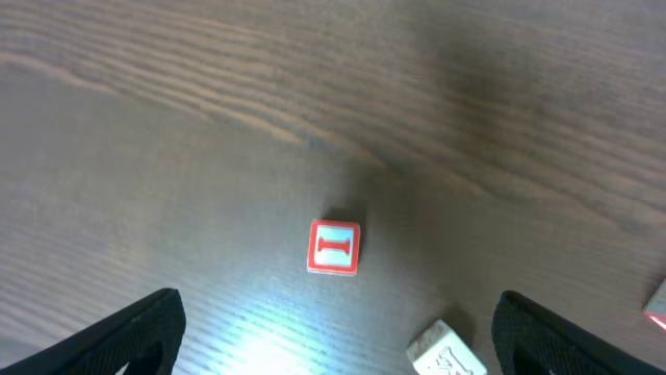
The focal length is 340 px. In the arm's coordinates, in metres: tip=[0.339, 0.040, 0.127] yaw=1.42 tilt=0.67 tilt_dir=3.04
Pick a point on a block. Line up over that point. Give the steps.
Block: at (334, 234)
Spot straight below the gripper: (340, 279)
Gap right in the image: about -0.003 m
Gap up in the image: about 0.028 m
Image right, in the arm's axes = (cos(yaw), sin(yaw)) = (cos(1.42), sin(1.42)) = (0.150, 0.989)
Image up, in the arm's axes = (-sin(yaw), cos(yaw)) = (-0.989, 0.150)
Move = gap right * image right + gap up * image up = -0.003 * (0.150, 0.989) + 0.028 * (-0.989, 0.150) = (-0.028, 0.001) m
Goal = tip + move = (0.339, 0.040) + (-0.028, 0.001) = (0.311, 0.041) m
Distance to move = sqrt((-0.028)^2 + 0.001^2) = 0.028 m
Lined up already (within 0.02 m)? 0.028 >= 0.02, so no
